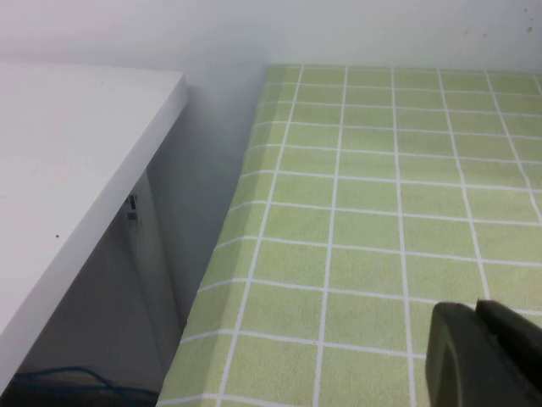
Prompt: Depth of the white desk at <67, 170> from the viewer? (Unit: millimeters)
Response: 420 millimeters

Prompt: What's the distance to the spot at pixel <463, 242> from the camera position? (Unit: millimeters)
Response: 354 millimeters

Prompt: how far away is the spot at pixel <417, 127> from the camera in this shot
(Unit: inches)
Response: 18.8 inches

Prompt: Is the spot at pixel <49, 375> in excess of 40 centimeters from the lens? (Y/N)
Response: Y

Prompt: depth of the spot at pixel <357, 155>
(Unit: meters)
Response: 0.442 meters

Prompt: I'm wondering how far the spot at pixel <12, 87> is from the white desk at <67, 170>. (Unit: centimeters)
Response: 18.7 centimeters

